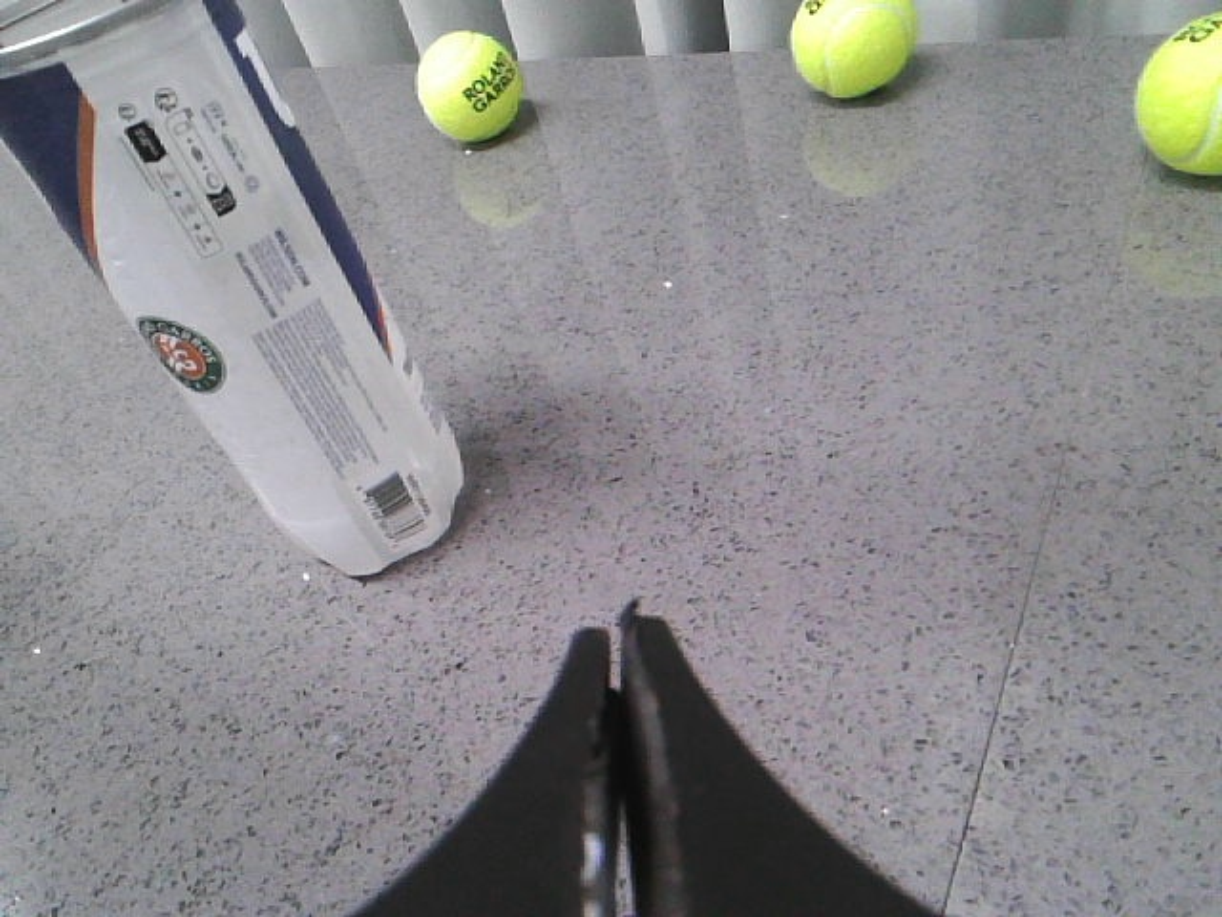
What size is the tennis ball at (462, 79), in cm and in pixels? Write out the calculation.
True span: about 6.8 cm
Edge pixels: (430, 47), (508, 125)
Apparent span = sqrt((508 - 430)^2 + (125 - 47)^2) = 110 px
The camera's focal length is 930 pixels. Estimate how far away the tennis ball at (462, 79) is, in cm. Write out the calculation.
Depth = focal length * true span / apparent span = 930 * 6.8 / 110 = 57.5 cm
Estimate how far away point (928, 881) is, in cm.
22.4
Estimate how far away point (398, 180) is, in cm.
61.5
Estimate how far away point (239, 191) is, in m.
0.248
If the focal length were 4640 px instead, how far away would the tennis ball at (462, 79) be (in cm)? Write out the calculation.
Depth = focal length * true span / apparent span = 4640 * 6.8 / 110 = 286.8 cm
